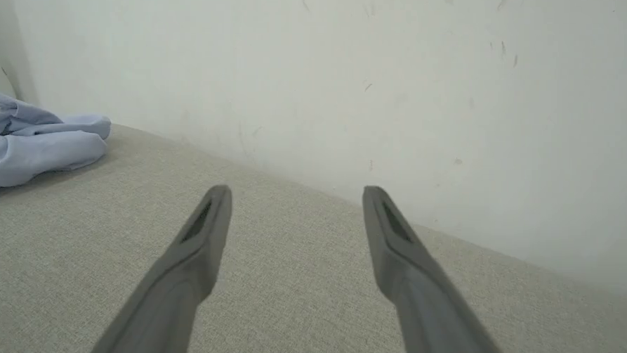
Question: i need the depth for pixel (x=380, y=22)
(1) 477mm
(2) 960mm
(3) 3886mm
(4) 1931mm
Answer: 1

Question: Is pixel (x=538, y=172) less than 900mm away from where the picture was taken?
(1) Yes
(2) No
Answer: 1

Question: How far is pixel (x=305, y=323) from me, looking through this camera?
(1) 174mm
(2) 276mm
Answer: 2

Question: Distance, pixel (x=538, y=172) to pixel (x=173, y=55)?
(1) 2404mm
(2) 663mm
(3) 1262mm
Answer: 2

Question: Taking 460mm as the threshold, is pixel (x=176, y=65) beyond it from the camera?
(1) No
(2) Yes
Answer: 2

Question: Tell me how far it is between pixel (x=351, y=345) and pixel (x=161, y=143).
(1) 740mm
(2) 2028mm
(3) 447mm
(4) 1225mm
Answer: 3

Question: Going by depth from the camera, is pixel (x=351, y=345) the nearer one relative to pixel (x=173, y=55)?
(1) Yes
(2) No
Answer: 1

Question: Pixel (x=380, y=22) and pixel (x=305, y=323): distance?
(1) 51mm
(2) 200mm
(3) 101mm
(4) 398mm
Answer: 4

